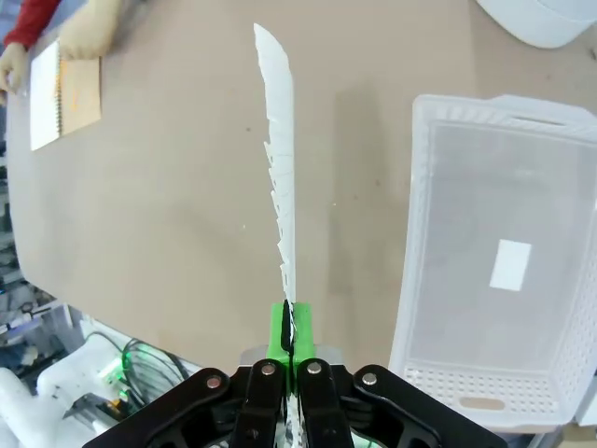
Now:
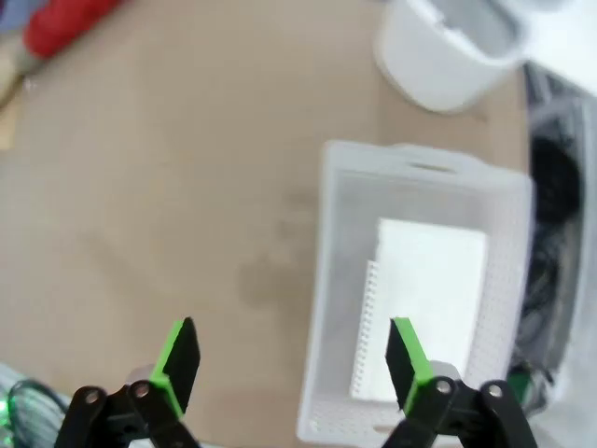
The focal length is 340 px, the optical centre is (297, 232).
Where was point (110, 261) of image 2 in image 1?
[204, 231]
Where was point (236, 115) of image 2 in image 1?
[311, 68]
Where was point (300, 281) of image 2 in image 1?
[397, 244]
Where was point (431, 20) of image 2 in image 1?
out of view
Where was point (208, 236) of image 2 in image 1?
[298, 200]
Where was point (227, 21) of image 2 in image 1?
out of view
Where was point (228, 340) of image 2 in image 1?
[324, 304]
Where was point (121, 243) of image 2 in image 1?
[212, 212]
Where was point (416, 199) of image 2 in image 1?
[521, 151]
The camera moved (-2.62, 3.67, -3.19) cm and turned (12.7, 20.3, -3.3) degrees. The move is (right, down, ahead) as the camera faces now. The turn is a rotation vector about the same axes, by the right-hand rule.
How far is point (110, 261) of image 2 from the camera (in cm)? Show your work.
Match in image 1: (204, 231)
Lens distortion: too large to triangulate
Depth by eye ≈ 37.3 cm
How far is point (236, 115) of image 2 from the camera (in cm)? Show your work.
Match in image 1: (311, 68)
Lens distortion: too large to triangulate
Depth by eye ≈ 36.6 cm
